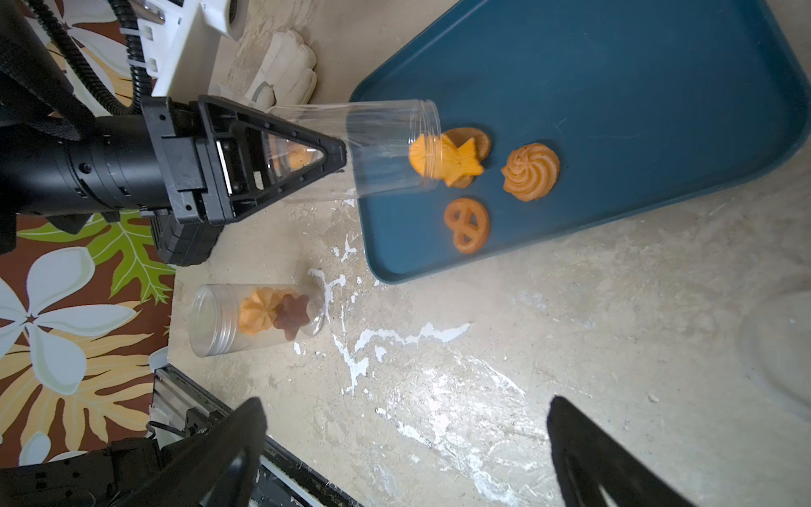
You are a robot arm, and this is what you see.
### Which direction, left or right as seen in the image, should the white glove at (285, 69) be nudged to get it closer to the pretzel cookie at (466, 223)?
Right

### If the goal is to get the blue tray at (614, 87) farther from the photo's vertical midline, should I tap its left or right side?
Left

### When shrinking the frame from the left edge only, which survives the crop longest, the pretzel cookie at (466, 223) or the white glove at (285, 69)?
The pretzel cookie

